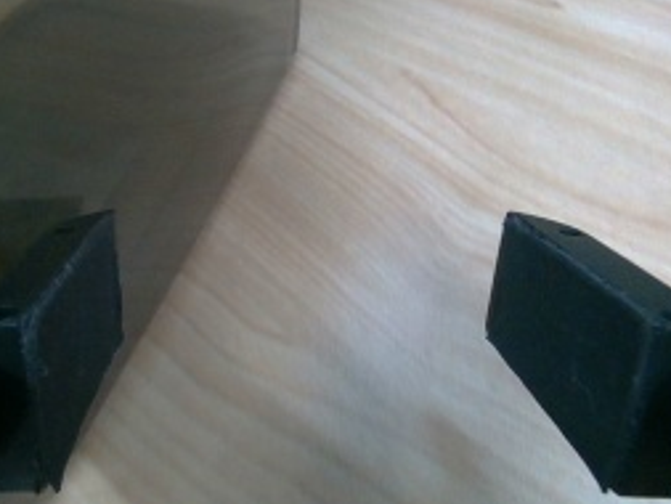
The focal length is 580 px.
the spot at pixel [648, 425] depth value: 78 mm
camera depth of the spot at pixel [306, 462]: 130 mm
the tinted container wall @ [19, 107] camera range: 185 mm
